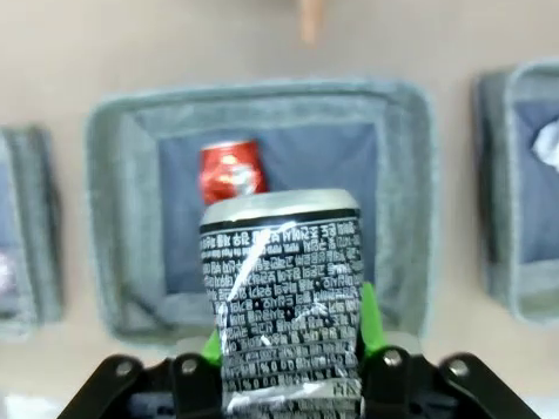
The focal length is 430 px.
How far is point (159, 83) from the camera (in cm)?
40.7
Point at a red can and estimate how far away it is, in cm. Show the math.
Location: (231, 167)
Endpoints: (199, 176), (260, 163)
Size in pixels = √((260 − 199)² + (176 − 163)²) = 62 px
True size ≈ 5.2 cm
Distance from the camera = focal length × true size / size in pixels = 430 × 5.2 / 62 = 36.1 cm
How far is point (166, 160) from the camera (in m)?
0.407
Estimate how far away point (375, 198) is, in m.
0.385
